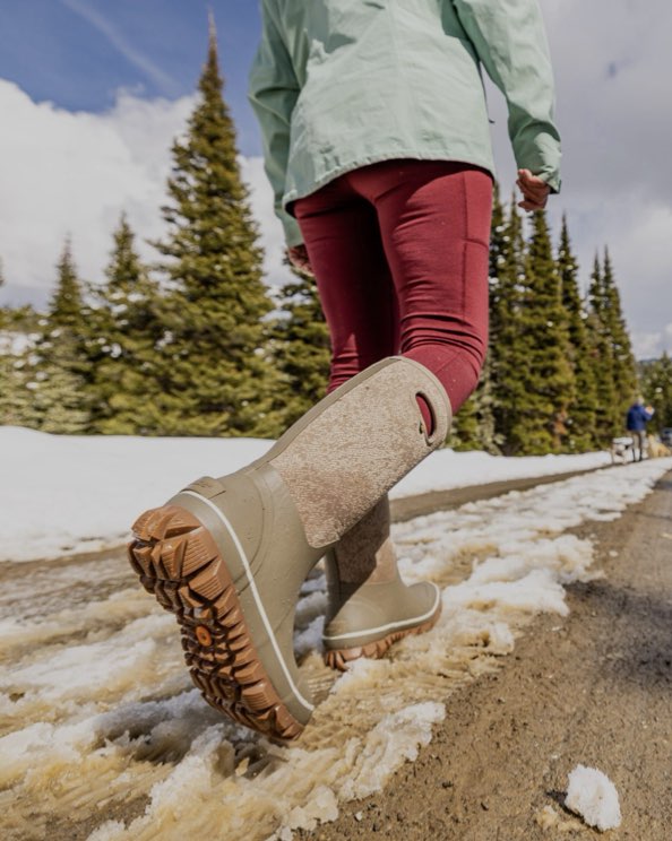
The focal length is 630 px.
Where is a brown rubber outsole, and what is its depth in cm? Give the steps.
Location: (207, 618)
Edges: (151, 510), (277, 738)
Size in pixels = √((277 − 151)² + (738 − 510)²) = 260 px
Actual size ≈ 25.9 cm
Depth = focal length × actual size / size in pixels = 630 × 25.9 / 260 = 62.8 cm
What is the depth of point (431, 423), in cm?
78.8
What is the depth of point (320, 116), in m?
0.91
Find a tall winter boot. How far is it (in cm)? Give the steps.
Location: (282, 537)
Edges: (190, 669), (401, 357)
Size in pixels = √((401 − 190)² + (669 − 357)²) = 377 px
Actual size ≈ 40.2 cm
Depth = focal length × actual size / size in pixels = 630 × 40.2 / 377 = 67.2 cm
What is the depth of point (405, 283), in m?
0.90
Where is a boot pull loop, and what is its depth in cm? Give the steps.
Location: (427, 417)
Edges: (421, 391), (431, 445)
Size in pixels = √((431 − 421)² + (445 − 391)²) = 55 px
Actual size ≈ 6.8 cm
Depth = focal length × actual size / size in pixels = 630 × 6.8 / 55 = 77.9 cm
